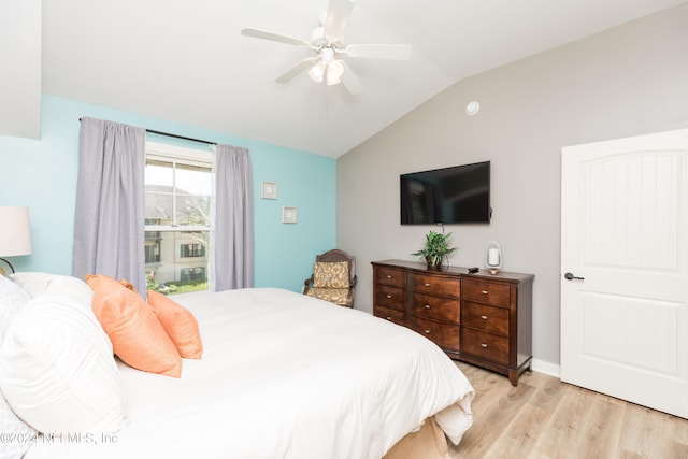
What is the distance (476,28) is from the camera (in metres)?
2.55

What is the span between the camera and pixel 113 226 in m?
2.78

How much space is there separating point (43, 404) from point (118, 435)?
8.2 inches

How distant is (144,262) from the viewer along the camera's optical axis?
2.98 meters

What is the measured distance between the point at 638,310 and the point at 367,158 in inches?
127

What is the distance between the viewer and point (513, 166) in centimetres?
299

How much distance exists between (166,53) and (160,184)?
4.34ft

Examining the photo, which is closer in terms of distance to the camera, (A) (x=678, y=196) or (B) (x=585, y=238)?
(A) (x=678, y=196)

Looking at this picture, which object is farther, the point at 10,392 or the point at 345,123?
the point at 345,123

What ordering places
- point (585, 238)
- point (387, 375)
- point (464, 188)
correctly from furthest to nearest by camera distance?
point (464, 188) → point (585, 238) → point (387, 375)

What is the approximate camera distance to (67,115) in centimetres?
264

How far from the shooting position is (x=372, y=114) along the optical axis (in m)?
3.80

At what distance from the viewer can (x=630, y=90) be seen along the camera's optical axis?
2381 mm

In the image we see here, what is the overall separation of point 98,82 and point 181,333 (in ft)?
8.00

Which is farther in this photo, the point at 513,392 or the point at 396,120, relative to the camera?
the point at 396,120

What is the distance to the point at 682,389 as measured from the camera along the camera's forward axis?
6.86 feet

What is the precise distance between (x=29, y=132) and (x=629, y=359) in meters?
5.01

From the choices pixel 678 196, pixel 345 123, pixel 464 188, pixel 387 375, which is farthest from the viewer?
pixel 345 123

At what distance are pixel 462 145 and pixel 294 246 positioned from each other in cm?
252

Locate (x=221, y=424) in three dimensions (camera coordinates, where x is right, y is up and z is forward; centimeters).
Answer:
(-38, -60, 94)

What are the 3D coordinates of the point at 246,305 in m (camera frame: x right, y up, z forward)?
(-0.73, -0.57, 2.27)

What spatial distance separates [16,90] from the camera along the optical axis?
6.88ft

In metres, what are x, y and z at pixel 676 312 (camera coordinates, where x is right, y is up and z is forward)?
(2.34, -0.58, 2.13)
